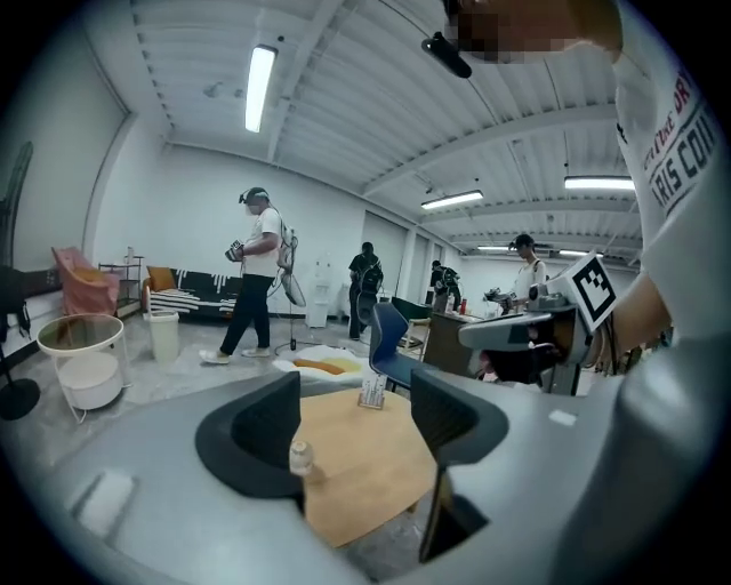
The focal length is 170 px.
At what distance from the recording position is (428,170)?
2.357 metres

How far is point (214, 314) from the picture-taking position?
1.771m

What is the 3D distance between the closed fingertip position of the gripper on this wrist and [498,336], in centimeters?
12.6

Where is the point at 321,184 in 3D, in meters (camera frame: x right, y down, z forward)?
(-0.830, -2.053, 2.970)

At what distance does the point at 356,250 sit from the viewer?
362.4 centimetres

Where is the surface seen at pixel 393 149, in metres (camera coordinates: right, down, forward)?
(0.411, -2.018, 2.029)

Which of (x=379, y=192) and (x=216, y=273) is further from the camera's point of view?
(x=379, y=192)

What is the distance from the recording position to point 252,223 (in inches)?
95.85

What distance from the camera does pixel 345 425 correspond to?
0.496 m

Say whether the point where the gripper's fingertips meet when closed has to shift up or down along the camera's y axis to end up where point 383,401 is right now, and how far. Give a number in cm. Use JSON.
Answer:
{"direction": "down", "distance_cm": 38.8}

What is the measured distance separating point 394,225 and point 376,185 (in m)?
1.465

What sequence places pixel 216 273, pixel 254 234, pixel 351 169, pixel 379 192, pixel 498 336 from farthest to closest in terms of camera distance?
pixel 379 192, pixel 351 169, pixel 216 273, pixel 254 234, pixel 498 336

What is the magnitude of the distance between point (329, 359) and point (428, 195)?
11.421ft

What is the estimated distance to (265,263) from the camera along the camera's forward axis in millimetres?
1291

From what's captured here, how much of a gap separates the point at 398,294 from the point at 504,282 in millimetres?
3366

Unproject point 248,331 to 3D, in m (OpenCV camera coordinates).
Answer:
(-1.539, 0.548, 2.003)

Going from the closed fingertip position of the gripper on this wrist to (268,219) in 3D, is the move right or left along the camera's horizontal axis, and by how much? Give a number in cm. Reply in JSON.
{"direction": "left", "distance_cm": 76.2}

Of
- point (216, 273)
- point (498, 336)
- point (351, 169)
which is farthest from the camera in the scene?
point (351, 169)

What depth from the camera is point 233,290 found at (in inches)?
91.62

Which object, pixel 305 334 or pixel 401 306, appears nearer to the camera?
pixel 305 334

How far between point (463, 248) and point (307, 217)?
463.1cm

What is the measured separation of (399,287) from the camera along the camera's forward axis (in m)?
4.524

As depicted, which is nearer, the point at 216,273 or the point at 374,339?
the point at 374,339

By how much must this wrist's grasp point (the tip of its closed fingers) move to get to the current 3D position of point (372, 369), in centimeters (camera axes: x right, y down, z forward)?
(4.4, 43.9, 90.4)

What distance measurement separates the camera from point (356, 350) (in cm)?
224.1

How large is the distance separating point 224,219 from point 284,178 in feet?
4.095

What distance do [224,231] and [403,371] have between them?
121.31 inches
